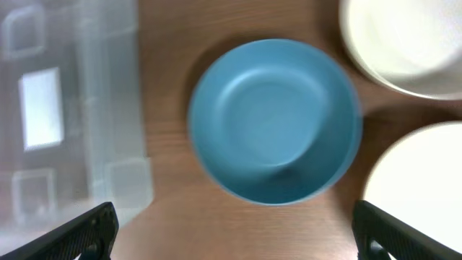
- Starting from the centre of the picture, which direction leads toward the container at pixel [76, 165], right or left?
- Left
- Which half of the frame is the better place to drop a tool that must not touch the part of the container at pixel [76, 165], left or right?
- Right
